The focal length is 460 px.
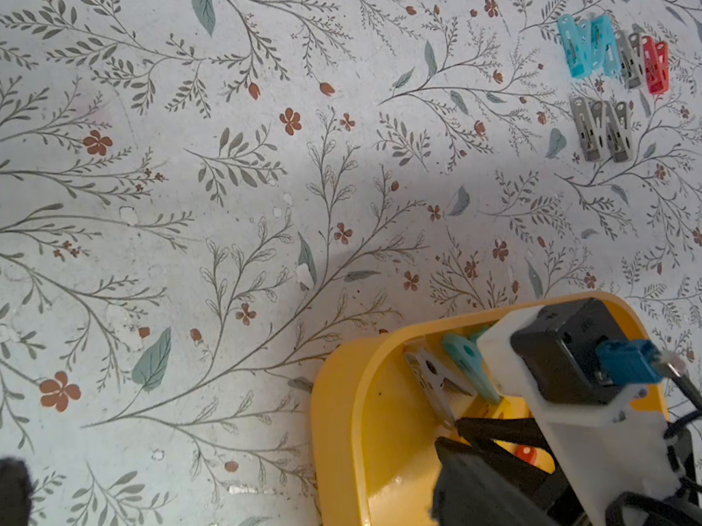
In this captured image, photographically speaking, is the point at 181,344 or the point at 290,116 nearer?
the point at 181,344

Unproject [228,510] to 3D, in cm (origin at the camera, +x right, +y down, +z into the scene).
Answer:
(-7.0, 13.0, 26.1)

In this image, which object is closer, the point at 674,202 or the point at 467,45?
the point at 467,45

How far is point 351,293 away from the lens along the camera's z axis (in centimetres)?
31.4

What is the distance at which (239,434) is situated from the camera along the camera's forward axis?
0.267 m

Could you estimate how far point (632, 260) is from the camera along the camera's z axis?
0.484 m

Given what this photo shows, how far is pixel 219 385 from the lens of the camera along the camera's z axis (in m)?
0.261

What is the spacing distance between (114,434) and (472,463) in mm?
198

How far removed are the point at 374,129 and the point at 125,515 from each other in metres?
0.273

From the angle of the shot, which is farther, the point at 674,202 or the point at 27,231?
the point at 674,202

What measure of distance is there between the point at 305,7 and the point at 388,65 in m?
0.075

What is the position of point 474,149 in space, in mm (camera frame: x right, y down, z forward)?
(94, -86, 389)

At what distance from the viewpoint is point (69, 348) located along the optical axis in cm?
21.8

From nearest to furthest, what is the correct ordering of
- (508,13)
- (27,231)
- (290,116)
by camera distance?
1. (27,231)
2. (290,116)
3. (508,13)

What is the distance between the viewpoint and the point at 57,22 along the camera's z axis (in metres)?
0.221

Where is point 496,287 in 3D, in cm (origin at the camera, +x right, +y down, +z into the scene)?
(10.6, 1.6, 38.7)

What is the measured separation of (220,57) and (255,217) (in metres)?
0.099

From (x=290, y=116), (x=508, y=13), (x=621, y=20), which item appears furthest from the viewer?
(x=621, y=20)

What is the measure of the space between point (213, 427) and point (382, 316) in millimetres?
130

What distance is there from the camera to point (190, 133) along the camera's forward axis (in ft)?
0.853

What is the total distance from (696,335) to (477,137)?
301mm

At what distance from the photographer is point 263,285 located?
28.0cm

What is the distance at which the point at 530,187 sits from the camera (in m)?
0.420
